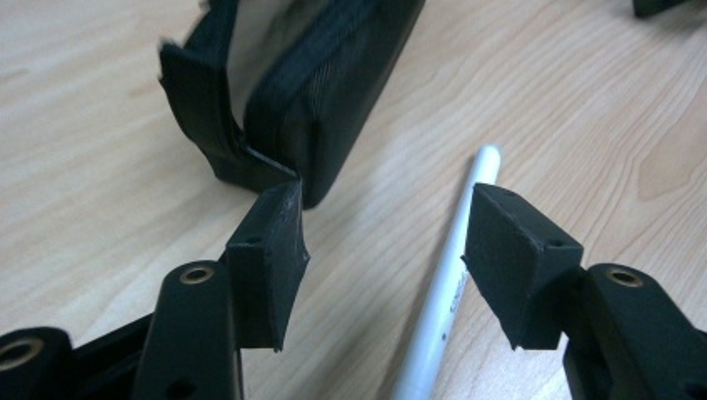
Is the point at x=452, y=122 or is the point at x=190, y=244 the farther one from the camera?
the point at x=452, y=122
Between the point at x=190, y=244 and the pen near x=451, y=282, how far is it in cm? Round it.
11 cm
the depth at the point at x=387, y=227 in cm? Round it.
16 cm
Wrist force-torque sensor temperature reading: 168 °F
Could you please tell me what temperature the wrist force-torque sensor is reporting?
The wrist force-torque sensor is reporting a temperature of 168 °F.
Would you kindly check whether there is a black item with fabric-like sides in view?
Yes, there is a black item with fabric-like sides near the top of the photo.
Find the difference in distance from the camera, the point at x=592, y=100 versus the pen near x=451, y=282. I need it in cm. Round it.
8 cm
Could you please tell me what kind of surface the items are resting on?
A light wood-grain surface.
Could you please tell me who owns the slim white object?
Sorry, the photo can't show that.
